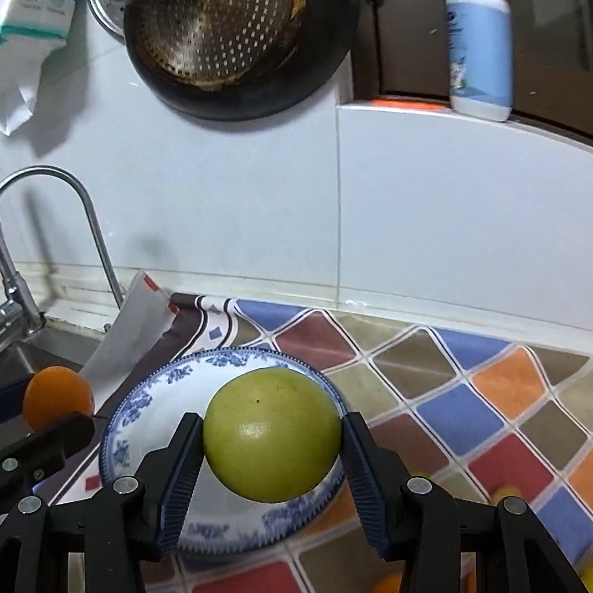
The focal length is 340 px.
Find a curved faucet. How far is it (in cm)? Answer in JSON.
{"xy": [40, 170], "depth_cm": 23.4}
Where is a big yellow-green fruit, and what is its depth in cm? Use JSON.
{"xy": [271, 430], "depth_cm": 9.7}
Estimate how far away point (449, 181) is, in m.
0.25
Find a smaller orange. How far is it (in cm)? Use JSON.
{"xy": [56, 392], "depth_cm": 13.6}
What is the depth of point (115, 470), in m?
0.24
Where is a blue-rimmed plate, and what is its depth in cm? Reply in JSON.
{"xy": [225, 522], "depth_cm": 21.1}
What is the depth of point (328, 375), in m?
0.33
